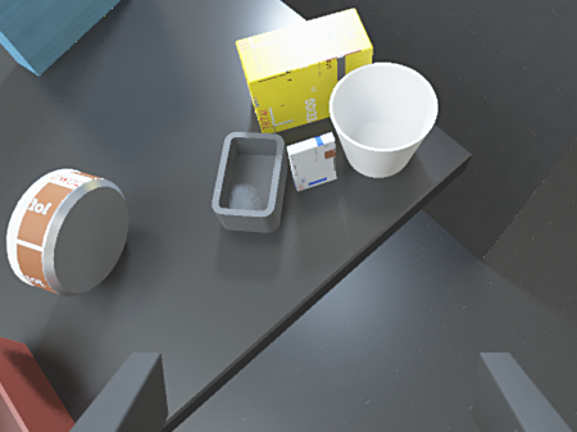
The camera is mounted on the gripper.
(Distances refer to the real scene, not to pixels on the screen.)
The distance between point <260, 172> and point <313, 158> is 59 millimetres.
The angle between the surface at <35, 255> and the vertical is 49 deg.
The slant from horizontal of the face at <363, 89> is 79 deg.
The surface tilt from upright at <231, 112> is 90 deg.
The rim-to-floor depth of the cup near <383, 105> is 55 millimetres.
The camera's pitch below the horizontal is 64 deg.
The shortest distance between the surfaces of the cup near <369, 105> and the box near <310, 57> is 6 millimetres.
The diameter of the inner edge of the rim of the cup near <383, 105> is 73 millimetres.
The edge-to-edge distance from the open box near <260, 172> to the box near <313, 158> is 8 millimetres.
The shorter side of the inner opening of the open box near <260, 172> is 37 millimetres.
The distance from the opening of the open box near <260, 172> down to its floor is 25 millimetres.
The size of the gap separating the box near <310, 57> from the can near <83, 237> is 119 millimetres.
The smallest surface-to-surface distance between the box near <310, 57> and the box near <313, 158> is 52 millimetres.
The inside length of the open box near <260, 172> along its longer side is 62 millimetres.
